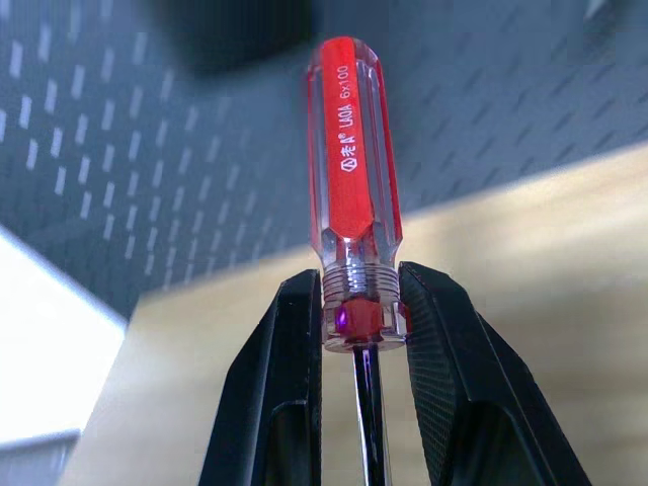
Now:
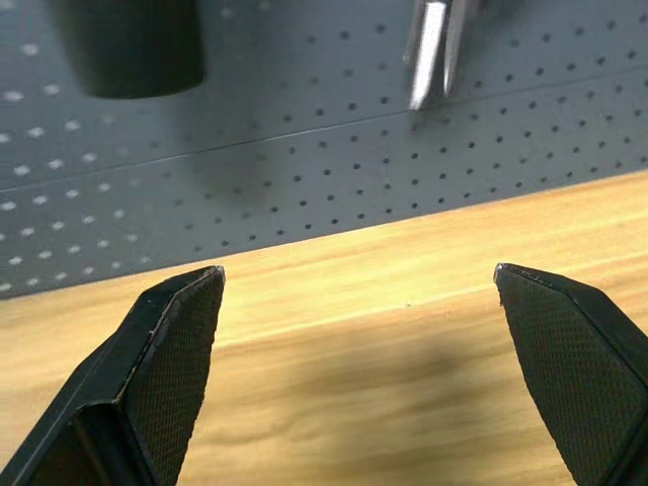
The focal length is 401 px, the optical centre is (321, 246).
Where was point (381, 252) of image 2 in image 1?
[560, 216]
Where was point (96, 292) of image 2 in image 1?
[243, 282]
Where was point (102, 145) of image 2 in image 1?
[224, 138]
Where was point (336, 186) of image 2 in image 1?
[492, 140]
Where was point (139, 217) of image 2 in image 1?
[271, 206]
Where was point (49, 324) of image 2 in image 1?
[207, 318]
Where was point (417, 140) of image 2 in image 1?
[613, 55]
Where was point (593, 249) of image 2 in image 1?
out of view
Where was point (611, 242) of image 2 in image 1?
out of view
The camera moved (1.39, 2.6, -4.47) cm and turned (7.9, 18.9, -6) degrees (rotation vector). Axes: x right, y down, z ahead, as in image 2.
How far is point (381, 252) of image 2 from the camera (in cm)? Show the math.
Same point in image 1: (560, 216)
Lens distortion: small
Corrected for the turn = (560, 216) rotated by (-7.9, -18.9, 6) degrees = (405, 288)
Disparity in y = 288 - 252 = 36 px
Pixels from centre = 288 - 246 = 42 px
Depth = (focal length * move down - pixels from centre * move ahead) / disparity = (401 * 2.6 - 42 * (-4.47)) / 36 = (1042.6 - (-187.74)) / 36 = 1230.34 / 36 = 34.2 cm
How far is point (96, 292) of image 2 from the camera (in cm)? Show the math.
Same point in image 1: (243, 282)
Lens distortion: small
Corrected for the turn = (243, 282) rotated by (-7.9, -18.9, 6) degrees = (79, 331)
Disparity in y = 331 - 292 = 39 px
Pixels from centre = 331 - 246 = 85 px
Depth = (focal length * move down - pixels from centre * move ahead) / disparity = (401 * 2.6 - 85 * (-4.47)) / 39 = (1042.6 - (-379.95)) / 39 = 1422.55 / 39 = 36.5 cm
